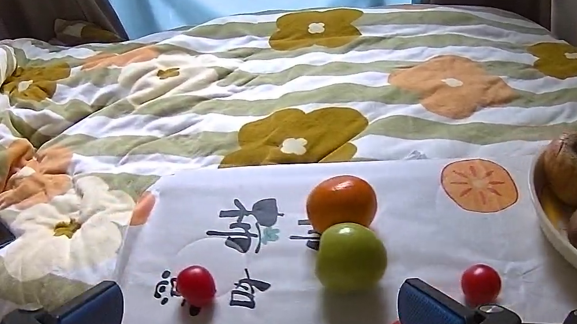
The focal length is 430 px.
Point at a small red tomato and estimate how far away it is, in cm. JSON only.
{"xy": [197, 286], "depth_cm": 34.1}
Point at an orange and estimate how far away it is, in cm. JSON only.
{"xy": [341, 203], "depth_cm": 35.8}
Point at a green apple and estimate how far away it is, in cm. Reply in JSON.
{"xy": [349, 257], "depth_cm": 31.4}
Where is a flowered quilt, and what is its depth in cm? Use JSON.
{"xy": [325, 87], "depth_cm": 94.6}
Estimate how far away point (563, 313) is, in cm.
27.7
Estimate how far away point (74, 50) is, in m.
1.336
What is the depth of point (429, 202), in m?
0.400
